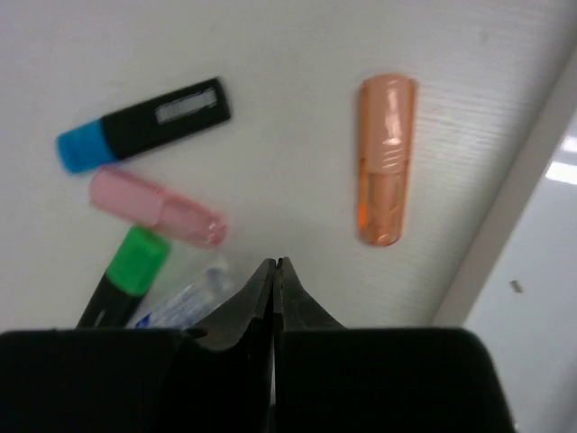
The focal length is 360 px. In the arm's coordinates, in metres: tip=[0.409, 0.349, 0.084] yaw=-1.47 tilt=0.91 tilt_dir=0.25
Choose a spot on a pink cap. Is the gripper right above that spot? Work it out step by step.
Pink cap: at (158, 209)
Going straight down, the gripper lands at: (298, 255)
Offset right in the image ≈ -0.077 m
Offset up in the image ≈ 0.027 m
Image right, in the arm's axes = (cos(yaw), sin(yaw)) = (cos(-1.47), sin(-1.47)) = (0.101, -0.995)
Image up, in the arm's axes = (-sin(yaw), cos(yaw)) = (0.995, 0.101)
Move = offset right · image right + offset up · image up = -0.077 · (0.101, -0.995) + 0.027 · (0.995, 0.101) = (0.019, 0.079) m
Target = tip + move = (0.409, 0.349) + (0.019, 0.079) = (0.428, 0.428) m
Length of the move = √(0.019² + 0.079²) = 0.081 m
Lined up (within 0.02 m)? 0.081 ≥ 0.02, so no
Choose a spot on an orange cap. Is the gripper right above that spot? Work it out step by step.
Orange cap: at (386, 158)
Going straight down, the gripper lands at: (298, 255)
Offset right in the image ≈ 0.047 m
Offset up in the image ≈ 0.049 m
Image right, in the arm's axes = (cos(yaw), sin(yaw)) = (cos(-1.47), sin(-1.47)) = (0.101, -0.995)
Image up, in the arm's axes = (-sin(yaw), cos(yaw)) = (0.995, 0.101)
Move = offset right · image right + offset up · image up = 0.047 · (0.101, -0.995) + 0.049 · (0.995, 0.101) = (0.054, -0.042) m
Target = tip + move = (0.409, 0.349) + (0.054, -0.042) = (0.463, 0.307) m
Length of the move = √(0.054² + (-0.042)²) = 0.068 m
Lined up (within 0.02 m)? 0.068 ≥ 0.02, so no
